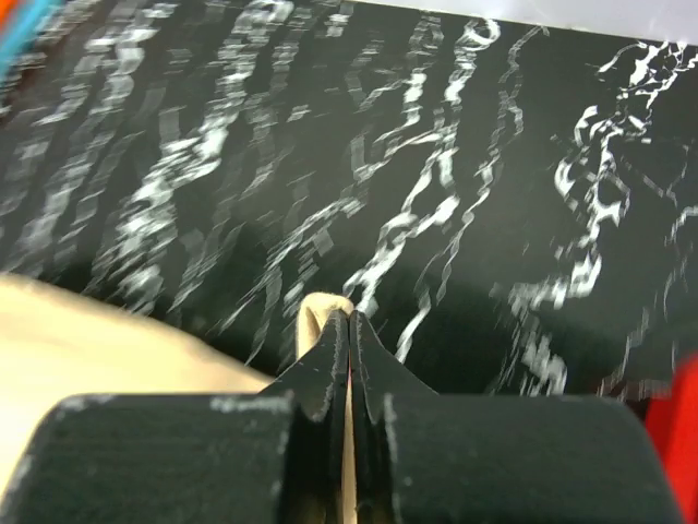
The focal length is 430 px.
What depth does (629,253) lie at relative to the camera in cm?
28.7

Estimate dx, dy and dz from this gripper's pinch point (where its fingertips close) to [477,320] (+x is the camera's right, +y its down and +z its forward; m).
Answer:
(0.087, 0.017, 0.143)

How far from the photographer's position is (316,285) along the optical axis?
323 millimetres

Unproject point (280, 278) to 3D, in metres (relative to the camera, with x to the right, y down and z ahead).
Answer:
(-0.056, 0.009, 0.331)

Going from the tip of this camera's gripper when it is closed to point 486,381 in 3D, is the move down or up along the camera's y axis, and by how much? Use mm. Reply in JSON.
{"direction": "down", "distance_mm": 56}

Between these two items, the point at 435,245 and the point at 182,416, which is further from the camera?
the point at 435,245

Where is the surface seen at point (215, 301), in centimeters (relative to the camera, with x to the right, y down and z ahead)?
(-10.9, 2.8, 33.6)

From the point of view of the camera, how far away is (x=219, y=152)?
0.380m

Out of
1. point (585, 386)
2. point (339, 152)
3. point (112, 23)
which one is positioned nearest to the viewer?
point (585, 386)

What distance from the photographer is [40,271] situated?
1.241 feet

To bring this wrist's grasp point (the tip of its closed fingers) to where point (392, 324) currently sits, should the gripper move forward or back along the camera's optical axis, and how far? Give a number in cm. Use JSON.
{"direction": "forward", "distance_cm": 15.4}

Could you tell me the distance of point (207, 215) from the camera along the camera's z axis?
0.362 m

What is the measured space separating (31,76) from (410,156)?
432mm

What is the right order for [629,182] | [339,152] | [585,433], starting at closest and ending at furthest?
[585,433]
[629,182]
[339,152]

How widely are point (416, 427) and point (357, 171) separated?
327 millimetres

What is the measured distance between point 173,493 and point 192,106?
1.419 feet

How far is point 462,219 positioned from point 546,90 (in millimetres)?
129

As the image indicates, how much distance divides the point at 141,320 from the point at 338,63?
0.279 meters

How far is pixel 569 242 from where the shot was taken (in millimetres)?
296

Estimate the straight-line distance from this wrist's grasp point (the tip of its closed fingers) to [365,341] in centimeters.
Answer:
3.6

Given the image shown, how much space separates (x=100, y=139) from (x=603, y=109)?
1.466 ft

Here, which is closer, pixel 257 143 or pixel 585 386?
pixel 585 386

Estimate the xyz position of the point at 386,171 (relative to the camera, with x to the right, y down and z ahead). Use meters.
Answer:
(0.027, -0.076, 0.342)

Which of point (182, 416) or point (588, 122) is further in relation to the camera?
point (588, 122)

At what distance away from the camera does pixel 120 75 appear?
43.5 cm

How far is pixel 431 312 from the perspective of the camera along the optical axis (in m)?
0.300

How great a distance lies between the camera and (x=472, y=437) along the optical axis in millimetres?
32
